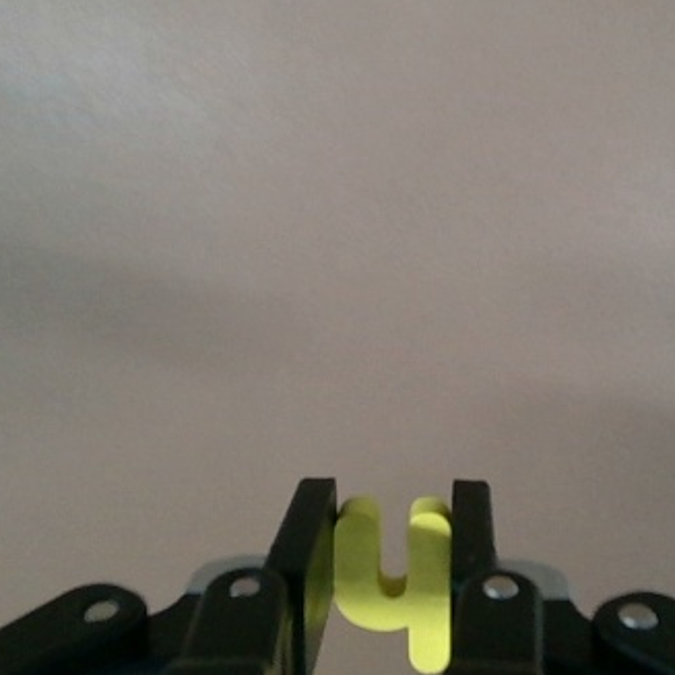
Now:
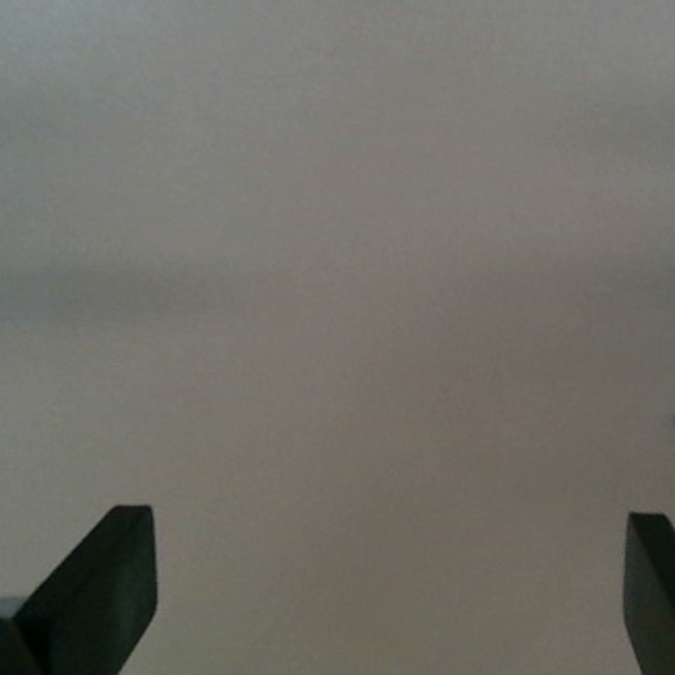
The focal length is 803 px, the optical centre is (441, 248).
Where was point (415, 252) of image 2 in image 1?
out of view
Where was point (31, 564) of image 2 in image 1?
out of view
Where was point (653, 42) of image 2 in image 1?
[643, 521]
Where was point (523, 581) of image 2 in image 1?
out of view
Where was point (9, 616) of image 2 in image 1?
on the gripper
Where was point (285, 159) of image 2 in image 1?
[205, 552]
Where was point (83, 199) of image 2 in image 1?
out of view
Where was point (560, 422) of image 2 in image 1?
out of view
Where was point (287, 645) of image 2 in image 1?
out of view
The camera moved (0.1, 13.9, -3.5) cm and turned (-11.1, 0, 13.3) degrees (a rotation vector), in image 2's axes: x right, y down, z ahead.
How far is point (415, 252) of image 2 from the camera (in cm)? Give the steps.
Match in image 1: out of view, so can't triangulate
Estimated depth: about 45.1 cm
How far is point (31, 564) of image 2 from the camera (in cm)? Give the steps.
Match in image 1: out of view, so can't triangulate
Estimated depth: about 50.0 cm
